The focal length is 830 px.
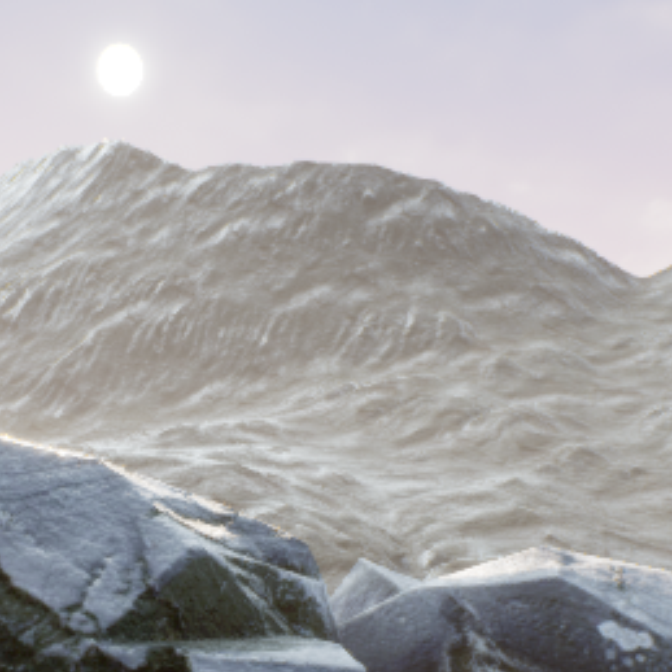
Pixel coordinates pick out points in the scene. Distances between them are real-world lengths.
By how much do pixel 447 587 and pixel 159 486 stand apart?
20.9 ft

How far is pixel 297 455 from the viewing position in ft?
169

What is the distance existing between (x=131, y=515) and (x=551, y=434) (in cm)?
4861

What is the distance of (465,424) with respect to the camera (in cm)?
5968

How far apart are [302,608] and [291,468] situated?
107 feet

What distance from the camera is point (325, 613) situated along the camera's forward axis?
15.3 m

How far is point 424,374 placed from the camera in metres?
72.5

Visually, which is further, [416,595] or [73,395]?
[73,395]

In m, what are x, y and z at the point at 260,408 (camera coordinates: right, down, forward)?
(-6.42, 6.22, 69.45)

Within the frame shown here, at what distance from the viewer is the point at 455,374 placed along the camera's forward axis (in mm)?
72614

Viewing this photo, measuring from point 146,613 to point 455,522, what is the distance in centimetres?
3021

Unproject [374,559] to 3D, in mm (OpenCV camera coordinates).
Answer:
(1444, 8656, 31946)

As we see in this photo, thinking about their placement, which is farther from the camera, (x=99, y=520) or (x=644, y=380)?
(x=644, y=380)

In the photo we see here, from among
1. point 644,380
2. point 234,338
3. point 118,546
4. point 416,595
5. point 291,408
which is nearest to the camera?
point 118,546

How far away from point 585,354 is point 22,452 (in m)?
71.6

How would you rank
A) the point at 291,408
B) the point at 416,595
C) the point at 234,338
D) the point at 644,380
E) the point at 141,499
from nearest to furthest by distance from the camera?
the point at 141,499 → the point at 416,595 → the point at 291,408 → the point at 644,380 → the point at 234,338

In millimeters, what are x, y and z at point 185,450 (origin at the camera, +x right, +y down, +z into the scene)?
(-8718, 6631, 47155)

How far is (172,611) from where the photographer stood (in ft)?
36.9

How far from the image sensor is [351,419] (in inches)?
2472

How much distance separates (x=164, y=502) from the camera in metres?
13.4

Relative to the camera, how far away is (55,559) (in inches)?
429

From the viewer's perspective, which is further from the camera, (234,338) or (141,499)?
(234,338)

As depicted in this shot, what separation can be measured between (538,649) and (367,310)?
6866 centimetres
